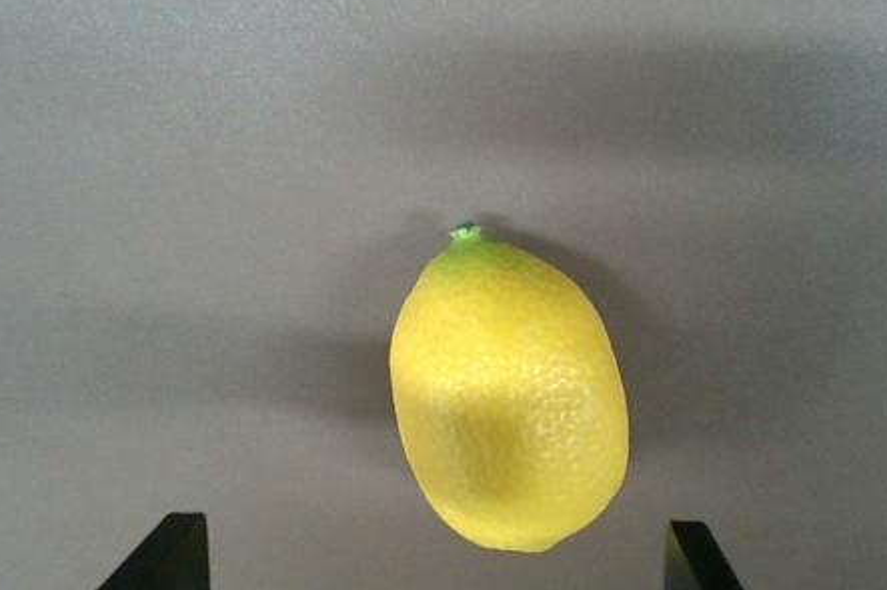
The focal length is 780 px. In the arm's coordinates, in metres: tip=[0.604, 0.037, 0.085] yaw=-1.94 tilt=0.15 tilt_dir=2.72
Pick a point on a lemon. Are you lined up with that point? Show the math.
Lemon: at (509, 395)
Going straight down, the gripper lands at: (447, 477)
Error right in the picture ≈ 0.016 m
Error up in the picture ≈ 0.022 m
Picture right, in the arm's axes = (cos(yaw), sin(yaw)) = (cos(-1.94), sin(-1.94)) = (-0.361, -0.933)
Picture up, in the arm's axes = (-sin(yaw), cos(yaw)) = (0.933, -0.361)
Move = error right * picture right + error up * picture up = 0.016 * (-0.361, -0.933) + 0.022 * (0.933, -0.361) = (0.015, -0.023) m
Goal = tip + move = (0.604, 0.037) + (0.015, -0.023) = (0.619, 0.014) m
Length of the move = sqrt(0.015^2 + (-0.023)^2) = 0.027 m
Lined up (within 0.02 m)? 0.027 >= 0.02, so no
